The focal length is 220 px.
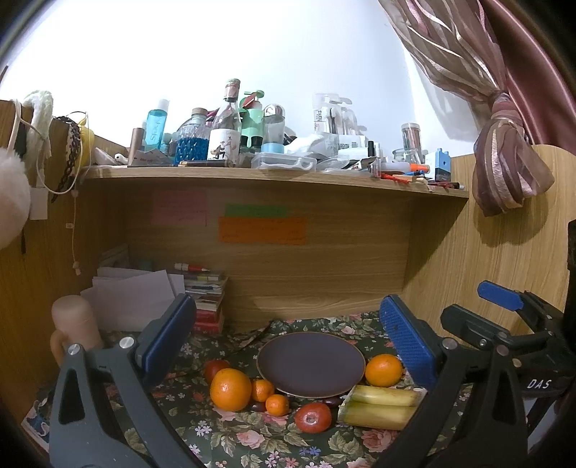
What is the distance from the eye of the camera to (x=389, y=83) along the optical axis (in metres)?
0.54

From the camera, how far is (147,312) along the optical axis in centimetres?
35.3

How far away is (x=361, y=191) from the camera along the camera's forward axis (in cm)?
42.2

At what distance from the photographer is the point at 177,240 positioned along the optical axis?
0.49 meters

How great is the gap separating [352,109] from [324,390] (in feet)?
2.00

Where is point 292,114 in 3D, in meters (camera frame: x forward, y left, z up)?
(0.512, -0.011, 0.302)

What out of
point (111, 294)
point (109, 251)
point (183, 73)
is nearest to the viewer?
point (111, 294)

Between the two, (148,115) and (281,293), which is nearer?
(148,115)

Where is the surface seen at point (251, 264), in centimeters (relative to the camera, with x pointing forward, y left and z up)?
(52.8, 9.0, -7.8)

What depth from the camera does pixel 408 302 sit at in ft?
1.83

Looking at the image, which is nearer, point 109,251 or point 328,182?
point 328,182

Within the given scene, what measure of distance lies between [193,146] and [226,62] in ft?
1.19

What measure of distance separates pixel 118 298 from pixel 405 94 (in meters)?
0.95

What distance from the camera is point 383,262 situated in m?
0.58

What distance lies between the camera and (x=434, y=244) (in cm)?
47.3

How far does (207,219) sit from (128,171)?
0.25 metres

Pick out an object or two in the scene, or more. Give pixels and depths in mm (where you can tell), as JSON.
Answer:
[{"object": "pale mug", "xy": [74, 333]}, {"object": "cluttered shelf", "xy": [274, 173], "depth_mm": 296}, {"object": "red tomato", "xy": [313, 418], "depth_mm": 200}, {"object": "dark round plate", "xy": [310, 364], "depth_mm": 360}]

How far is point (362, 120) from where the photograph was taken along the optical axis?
541 mm
